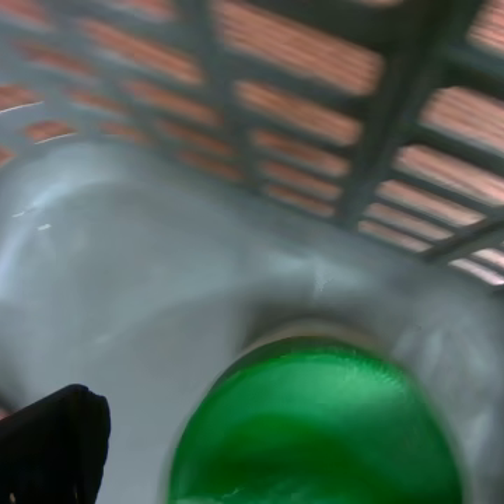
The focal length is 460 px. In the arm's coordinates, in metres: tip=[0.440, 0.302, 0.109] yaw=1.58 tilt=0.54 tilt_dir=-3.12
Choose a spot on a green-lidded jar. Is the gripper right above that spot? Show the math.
Green-lidded jar: at (315, 426)
Spot straight below the gripper: (310, 412)
Offset right in the image ≈ 0.001 m
Offset up in the image ≈ -0.002 m
Image right, in the arm's axes = (cos(yaw), sin(yaw)) = (cos(1.58), sin(1.58)) = (-0.009, 1.000)
Image up, in the arm's axes = (-sin(yaw), cos(yaw)) = (-1.000, -0.009)
Move = offset right × image right + offset up × image up = 0.001 × (-0.009, 1.000) + (-0.002) × (-1.000, -0.009) = (0.002, 0.001) m
New position = tip + move = (0.440, 0.302) + (0.002, 0.001) = (0.442, 0.303) m
Length of the move = √(0.002² + 0.001²) = 0.002 m
Lined up (within 0.02 m)? 0.002 < 0.02, so yes
